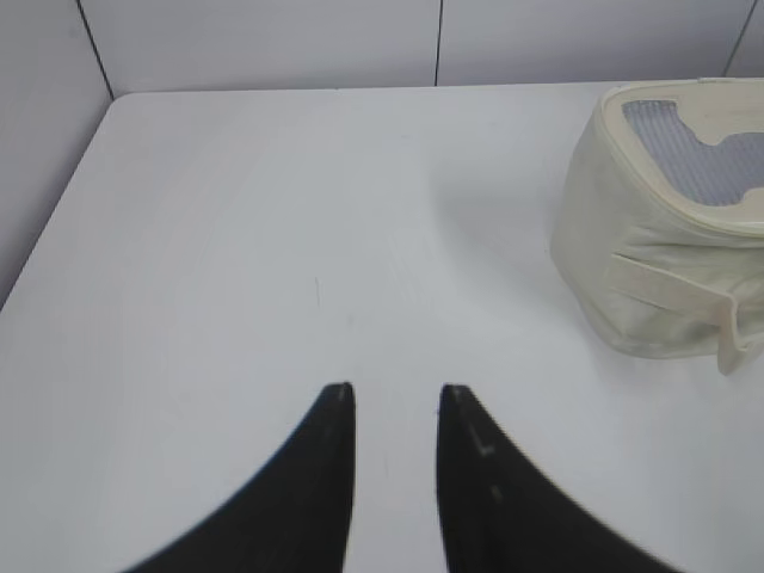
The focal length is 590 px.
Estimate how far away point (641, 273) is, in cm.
39.3
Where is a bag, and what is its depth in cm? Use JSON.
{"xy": [669, 227], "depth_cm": 35.9}
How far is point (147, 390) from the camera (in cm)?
41.8
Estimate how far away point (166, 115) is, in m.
0.68
